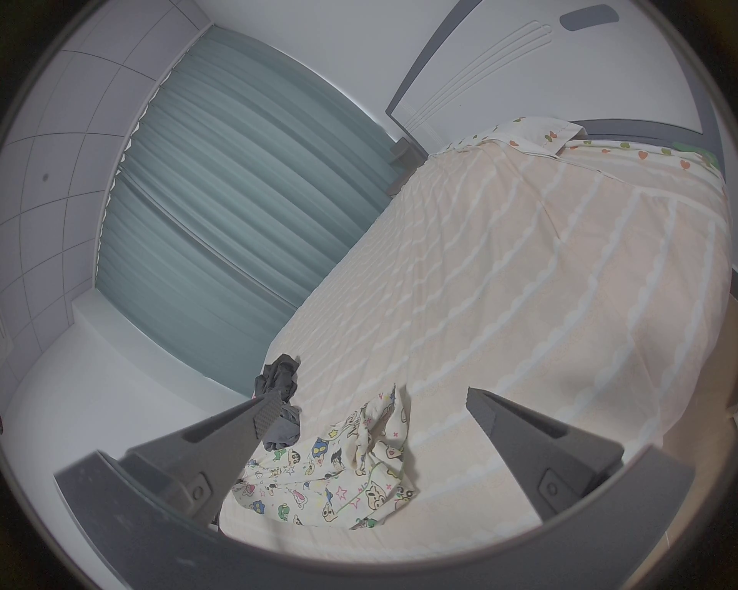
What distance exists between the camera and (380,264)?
76.0cm

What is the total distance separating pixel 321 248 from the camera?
1.684 metres

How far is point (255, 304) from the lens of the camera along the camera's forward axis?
5.813 ft

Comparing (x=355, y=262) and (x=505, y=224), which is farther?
(x=355, y=262)

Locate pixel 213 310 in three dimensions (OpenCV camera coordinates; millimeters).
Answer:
(-1572, 147, 1718)

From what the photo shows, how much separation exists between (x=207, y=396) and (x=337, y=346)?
100.06 inches

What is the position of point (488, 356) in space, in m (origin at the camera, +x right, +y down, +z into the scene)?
(0.169, 0.085, 0.249)

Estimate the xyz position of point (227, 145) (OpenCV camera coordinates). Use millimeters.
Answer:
(-1122, -1197, 1143)

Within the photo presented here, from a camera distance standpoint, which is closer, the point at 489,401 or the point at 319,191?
the point at 489,401

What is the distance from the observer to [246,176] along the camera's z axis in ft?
4.238

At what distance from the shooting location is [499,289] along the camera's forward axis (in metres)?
0.288

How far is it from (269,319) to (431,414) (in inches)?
76.33

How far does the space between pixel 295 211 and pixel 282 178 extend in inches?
11.30

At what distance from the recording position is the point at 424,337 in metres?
0.366

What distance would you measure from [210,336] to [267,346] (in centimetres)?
67.9

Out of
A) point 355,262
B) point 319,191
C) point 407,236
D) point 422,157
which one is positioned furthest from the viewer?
point 319,191

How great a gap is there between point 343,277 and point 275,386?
64.3 cm

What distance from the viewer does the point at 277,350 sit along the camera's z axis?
4.385 feet

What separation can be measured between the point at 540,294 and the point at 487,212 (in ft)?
0.723

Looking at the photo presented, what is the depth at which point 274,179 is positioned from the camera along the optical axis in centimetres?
135.2

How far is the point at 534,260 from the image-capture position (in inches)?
10.03

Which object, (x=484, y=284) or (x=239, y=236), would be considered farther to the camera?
(x=239, y=236)

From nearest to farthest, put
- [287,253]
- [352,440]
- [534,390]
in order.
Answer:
1. [534,390]
2. [352,440]
3. [287,253]
